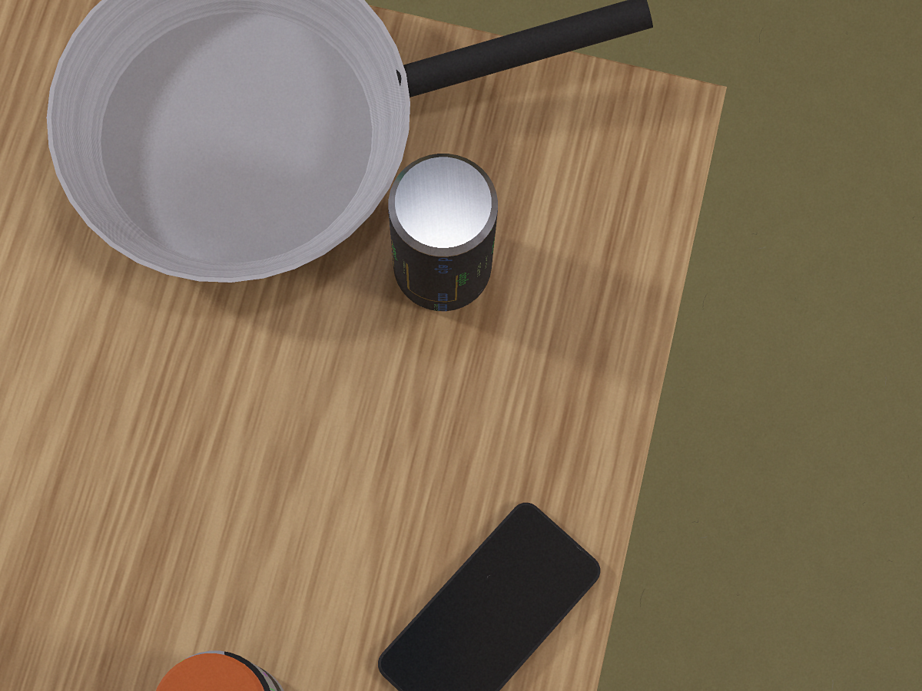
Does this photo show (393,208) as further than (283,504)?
No

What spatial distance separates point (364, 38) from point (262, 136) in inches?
3.81

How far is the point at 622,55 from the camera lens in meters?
2.115

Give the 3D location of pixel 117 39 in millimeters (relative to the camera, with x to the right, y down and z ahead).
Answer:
(-236, -210, 1051)

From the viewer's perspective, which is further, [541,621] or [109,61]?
[109,61]

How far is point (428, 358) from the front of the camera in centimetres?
101.6

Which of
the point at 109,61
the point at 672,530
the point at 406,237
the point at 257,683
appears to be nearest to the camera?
the point at 257,683

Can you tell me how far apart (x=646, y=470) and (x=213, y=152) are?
1041mm

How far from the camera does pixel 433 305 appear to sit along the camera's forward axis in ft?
3.307

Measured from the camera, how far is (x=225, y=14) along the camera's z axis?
1076 mm

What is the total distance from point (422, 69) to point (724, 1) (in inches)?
48.17

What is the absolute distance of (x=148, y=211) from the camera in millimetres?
1036

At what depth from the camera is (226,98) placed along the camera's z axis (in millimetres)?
1059

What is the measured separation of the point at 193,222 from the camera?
1035 mm

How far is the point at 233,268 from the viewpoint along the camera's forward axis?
3.314 ft

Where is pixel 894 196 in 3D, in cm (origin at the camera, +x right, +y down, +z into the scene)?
(58.6, -20.2, 206.6)

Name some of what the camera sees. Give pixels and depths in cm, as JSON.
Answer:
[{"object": "can", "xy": [442, 231], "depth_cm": 91.0}, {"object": "phone", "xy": [492, 609], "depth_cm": 96.4}]

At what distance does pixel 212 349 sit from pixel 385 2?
3.993ft
